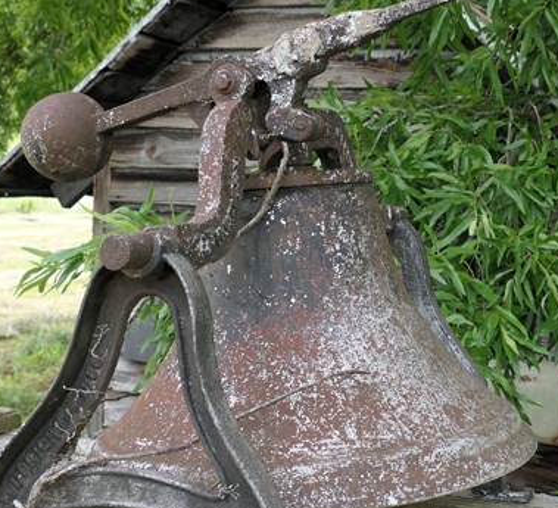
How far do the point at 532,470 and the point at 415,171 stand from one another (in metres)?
1.98

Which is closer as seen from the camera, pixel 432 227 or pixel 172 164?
pixel 432 227

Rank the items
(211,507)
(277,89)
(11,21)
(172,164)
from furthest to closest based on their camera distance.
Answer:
(11,21) > (172,164) > (277,89) > (211,507)

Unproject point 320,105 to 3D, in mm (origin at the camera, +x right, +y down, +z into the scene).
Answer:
(108, -383, 2590)

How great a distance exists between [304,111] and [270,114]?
0.05 metres

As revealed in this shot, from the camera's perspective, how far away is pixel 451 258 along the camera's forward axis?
7.66 feet

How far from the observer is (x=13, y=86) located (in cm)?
681

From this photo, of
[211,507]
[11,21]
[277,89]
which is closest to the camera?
[211,507]

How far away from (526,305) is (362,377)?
1.29 metres

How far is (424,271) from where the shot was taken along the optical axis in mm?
1753

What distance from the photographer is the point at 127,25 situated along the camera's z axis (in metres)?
6.69

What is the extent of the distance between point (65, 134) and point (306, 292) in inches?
15.5

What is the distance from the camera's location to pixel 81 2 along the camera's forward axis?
6304 millimetres

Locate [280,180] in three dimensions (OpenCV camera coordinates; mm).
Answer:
(3, -100, 1368)

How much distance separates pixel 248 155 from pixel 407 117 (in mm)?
1278

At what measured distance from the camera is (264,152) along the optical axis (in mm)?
1411

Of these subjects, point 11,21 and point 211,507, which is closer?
point 211,507

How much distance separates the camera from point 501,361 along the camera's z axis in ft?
7.50

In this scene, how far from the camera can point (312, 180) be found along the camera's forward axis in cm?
138

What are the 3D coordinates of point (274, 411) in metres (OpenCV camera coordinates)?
(-0.01, 0.21, 1.28)

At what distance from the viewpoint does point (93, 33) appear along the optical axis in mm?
6391

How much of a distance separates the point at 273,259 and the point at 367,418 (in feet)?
0.87

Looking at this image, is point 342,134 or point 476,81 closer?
point 342,134
